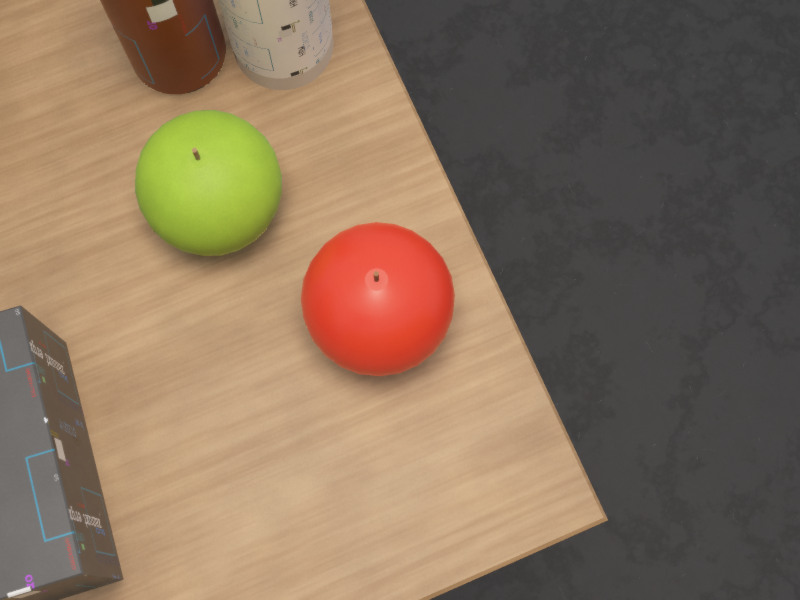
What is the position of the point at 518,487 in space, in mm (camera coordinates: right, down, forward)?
(60, 95, 594)

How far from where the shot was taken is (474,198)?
1435 mm

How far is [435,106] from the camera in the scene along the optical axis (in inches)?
57.73

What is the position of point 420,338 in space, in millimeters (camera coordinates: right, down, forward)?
(10, 18, 558)

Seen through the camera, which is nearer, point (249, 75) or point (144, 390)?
point (144, 390)

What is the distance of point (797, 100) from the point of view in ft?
4.817

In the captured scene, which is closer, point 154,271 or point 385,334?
point 385,334

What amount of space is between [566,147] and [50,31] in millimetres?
889

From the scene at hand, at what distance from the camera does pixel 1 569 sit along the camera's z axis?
508 mm

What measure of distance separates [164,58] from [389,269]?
168mm

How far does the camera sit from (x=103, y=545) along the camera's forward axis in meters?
0.561

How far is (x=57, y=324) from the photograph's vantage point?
616 millimetres

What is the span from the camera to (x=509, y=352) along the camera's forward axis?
61.2 cm

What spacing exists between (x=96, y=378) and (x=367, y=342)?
0.154 m

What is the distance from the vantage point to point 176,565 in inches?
23.00

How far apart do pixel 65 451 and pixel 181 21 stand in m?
0.214

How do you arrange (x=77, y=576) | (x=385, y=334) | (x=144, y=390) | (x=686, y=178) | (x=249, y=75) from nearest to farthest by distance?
(x=77, y=576)
(x=385, y=334)
(x=144, y=390)
(x=249, y=75)
(x=686, y=178)

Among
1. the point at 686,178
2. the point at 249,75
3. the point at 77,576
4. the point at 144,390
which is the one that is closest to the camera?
the point at 77,576

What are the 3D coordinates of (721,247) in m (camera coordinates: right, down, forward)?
(0.388, -0.063, 1.418)

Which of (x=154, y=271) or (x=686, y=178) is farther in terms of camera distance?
(x=686, y=178)

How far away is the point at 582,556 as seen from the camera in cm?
132.3

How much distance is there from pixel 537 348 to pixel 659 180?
262 millimetres

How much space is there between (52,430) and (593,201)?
100.2 cm
